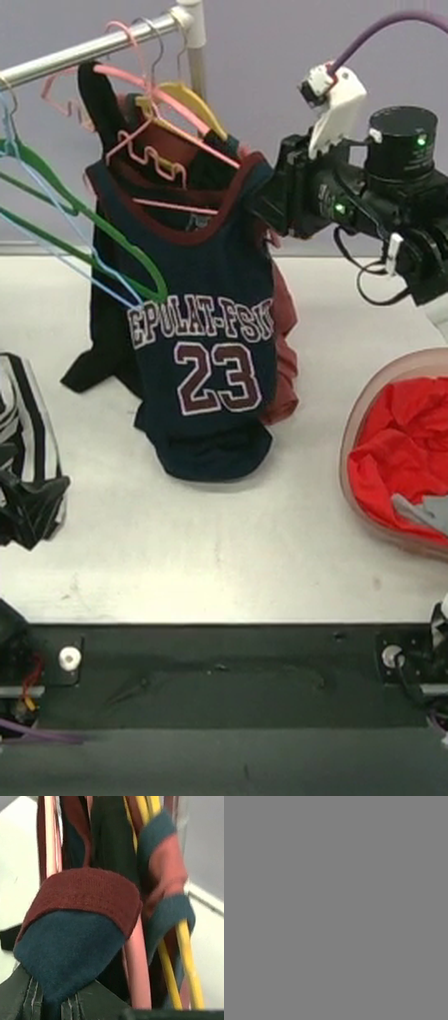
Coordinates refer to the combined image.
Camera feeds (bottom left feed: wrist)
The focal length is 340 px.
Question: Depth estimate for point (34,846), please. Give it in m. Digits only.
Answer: 0.769

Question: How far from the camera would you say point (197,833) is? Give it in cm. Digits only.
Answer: 62.4

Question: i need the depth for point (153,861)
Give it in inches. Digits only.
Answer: 8.2

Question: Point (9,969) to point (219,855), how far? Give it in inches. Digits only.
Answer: 16.9

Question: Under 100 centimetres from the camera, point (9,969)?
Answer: yep

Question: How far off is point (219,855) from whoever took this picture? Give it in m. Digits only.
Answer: 0.626

